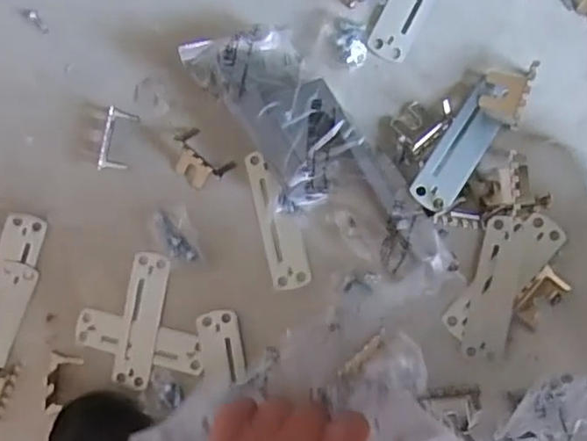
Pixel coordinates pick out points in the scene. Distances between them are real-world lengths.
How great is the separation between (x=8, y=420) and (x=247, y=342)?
184 millimetres

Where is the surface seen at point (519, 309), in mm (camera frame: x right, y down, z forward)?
(146, 58, 415)

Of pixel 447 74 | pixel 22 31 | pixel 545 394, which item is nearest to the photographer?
pixel 545 394

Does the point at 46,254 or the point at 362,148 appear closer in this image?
the point at 362,148

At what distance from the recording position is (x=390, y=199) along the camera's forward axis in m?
0.406

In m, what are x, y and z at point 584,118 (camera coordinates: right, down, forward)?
(0.185, -0.065, 0.406)

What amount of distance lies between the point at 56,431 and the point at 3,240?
138mm

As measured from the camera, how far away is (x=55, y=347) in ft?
1.563

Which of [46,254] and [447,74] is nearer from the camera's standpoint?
[447,74]

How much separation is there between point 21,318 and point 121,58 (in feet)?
0.648

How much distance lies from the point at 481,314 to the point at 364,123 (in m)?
0.146

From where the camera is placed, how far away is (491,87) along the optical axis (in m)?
0.410

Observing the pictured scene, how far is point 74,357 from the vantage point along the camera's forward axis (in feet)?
1.543

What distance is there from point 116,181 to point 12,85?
0.343ft

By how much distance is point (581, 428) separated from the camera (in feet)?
1.202

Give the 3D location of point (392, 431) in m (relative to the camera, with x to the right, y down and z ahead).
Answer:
(0.063, 0.133, 0.409)

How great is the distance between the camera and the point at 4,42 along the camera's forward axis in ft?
1.559

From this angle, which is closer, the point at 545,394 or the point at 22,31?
the point at 545,394

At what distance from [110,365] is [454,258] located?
9.81 inches

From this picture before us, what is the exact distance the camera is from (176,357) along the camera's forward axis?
45.9cm

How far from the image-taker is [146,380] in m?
0.460

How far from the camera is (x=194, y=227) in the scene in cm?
44.5

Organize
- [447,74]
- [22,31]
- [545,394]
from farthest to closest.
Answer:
1. [22,31]
2. [447,74]
3. [545,394]
